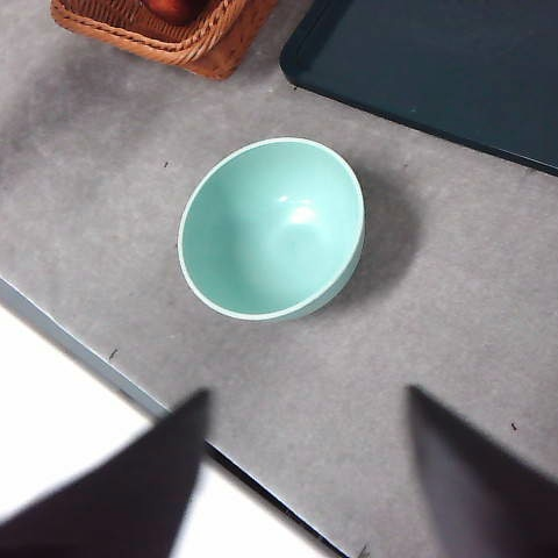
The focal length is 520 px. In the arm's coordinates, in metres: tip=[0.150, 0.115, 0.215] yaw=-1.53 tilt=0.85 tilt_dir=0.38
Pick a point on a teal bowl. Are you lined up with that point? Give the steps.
Teal bowl: at (271, 237)
Going straight down, the gripper lands at: (431, 467)
Error right in the image ≈ -0.094 m
Error up in the image ≈ 0.152 m
Image right, in the arm's axes = (cos(yaw), sin(yaw)) = (cos(-1.53), sin(-1.53)) = (0.041, -0.999)
Image up, in the arm's axes = (-sin(yaw), cos(yaw)) = (0.999, 0.041)
Move = error right * image right + error up * image up = -0.094 * (0.041, -0.999) + 0.152 * (0.999, 0.041) = (0.148, 0.100) m
Goal = tip + move = (0.150, 0.115) + (0.148, 0.100) = (0.298, 0.215) m
Length of the move = sqrt(0.148^2 + 0.100^2) = 0.179 m
Lined up (within 0.02 m)? 0.179 >= 0.02, so no
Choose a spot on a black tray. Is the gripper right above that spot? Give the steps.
Black tray: at (553, 86)
Going straight down, the gripper lands at: (431, 467)
Error right in the image ≈ 0.101 m
Error up in the image ≈ 0.231 m
Image right, in the arm's axes = (cos(yaw), sin(yaw)) = (cos(-1.53), sin(-1.53)) = (0.041, -0.999)
Image up, in the arm's axes = (-sin(yaw), cos(yaw)) = (0.999, 0.041)
Move = error right * image right + error up * image up = 0.101 * (0.041, -0.999) + 0.231 * (0.999, 0.041) = (0.235, -0.091) m
Goal = tip + move = (0.150, 0.115) + (0.235, -0.091) = (0.385, 0.024) m
Length of the move = sqrt(0.235^2 + (-0.091)^2) = 0.252 m
Lined up (within 0.02 m)? 0.252 >= 0.02, so no
